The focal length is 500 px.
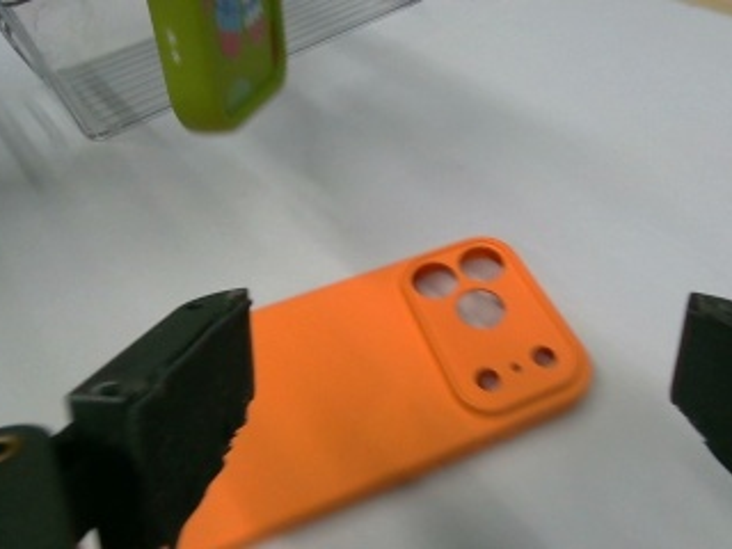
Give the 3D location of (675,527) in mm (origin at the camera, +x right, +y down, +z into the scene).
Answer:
(86, 71, 130)

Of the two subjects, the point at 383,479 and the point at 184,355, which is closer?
the point at 184,355

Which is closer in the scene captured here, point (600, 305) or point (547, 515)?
point (547, 515)

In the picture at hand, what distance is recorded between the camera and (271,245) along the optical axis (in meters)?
0.220

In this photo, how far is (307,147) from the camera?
262 mm

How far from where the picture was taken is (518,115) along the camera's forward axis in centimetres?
26.1

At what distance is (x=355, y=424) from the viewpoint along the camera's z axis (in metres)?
0.150

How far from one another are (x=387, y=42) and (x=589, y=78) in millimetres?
132

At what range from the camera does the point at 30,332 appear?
20.6 cm

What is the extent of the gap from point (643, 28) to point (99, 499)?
0.377 meters

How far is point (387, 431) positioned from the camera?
147 mm

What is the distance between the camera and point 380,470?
0.141m

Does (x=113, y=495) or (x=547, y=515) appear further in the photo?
(x=547, y=515)

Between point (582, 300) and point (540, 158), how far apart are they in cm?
8.7

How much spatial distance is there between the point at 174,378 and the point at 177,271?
157 millimetres

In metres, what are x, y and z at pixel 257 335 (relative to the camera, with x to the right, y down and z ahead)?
(-0.037, 0.021, 0.176)

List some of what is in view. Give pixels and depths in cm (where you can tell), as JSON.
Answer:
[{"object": "clear tray", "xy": [101, 69]}, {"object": "orange case", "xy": [387, 376], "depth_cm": 15.9}]

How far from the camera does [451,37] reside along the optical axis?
12.80 inches
